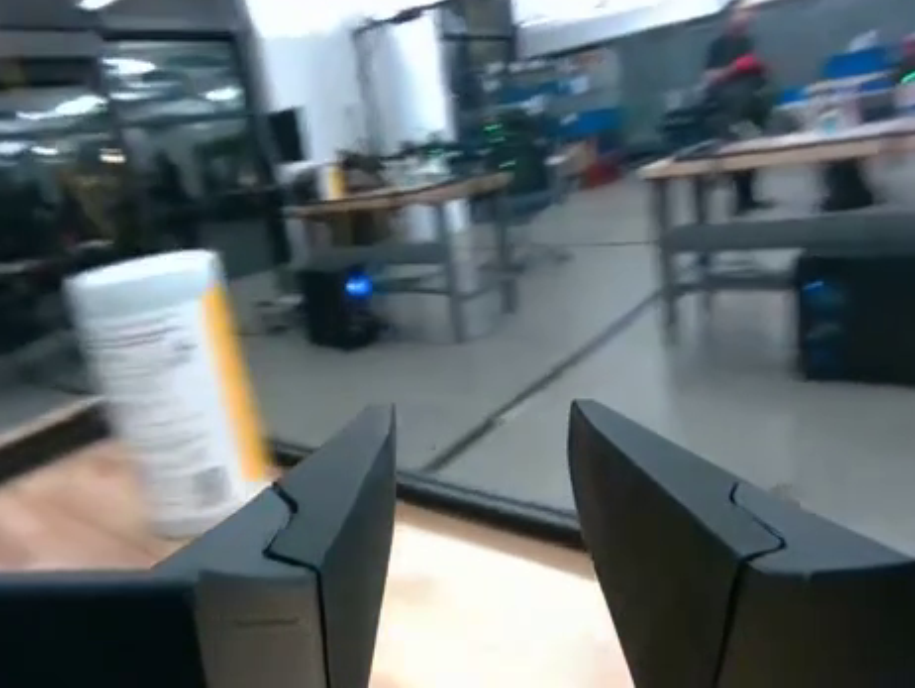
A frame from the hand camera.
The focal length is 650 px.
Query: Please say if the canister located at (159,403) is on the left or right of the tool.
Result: left
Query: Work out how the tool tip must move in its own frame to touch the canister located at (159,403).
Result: left: 21.2 cm; down: 16.5 cm; forward: 32.4 cm
